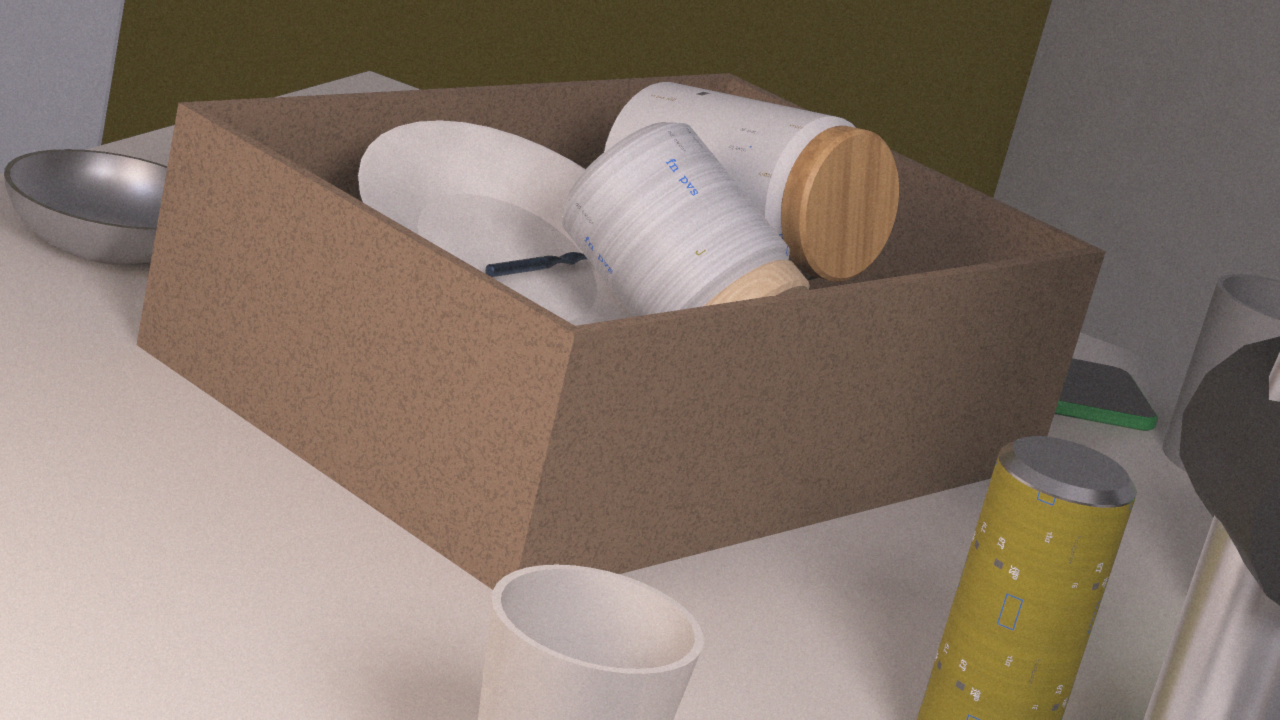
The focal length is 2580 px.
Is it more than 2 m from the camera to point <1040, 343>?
No.
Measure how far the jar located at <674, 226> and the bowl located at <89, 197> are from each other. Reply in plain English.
The 3D distance between the jar located at <674, 226> and the bowl located at <89, 197> comes to 0.38 m.
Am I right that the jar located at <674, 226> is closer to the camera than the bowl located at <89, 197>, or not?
Yes.
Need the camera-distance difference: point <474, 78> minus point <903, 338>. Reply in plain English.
Along the viewing axis, point <474, 78> lies beyond point <903, 338> by 2.76 m.
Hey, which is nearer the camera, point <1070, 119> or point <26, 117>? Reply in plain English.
Of the two, point <1070, 119> and point <26, 117>, the one nearest the camera is point <26, 117>.
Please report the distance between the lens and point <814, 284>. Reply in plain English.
The camera sees point <814, 284> at a depth of 1.41 m.
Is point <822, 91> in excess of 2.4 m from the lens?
Yes.
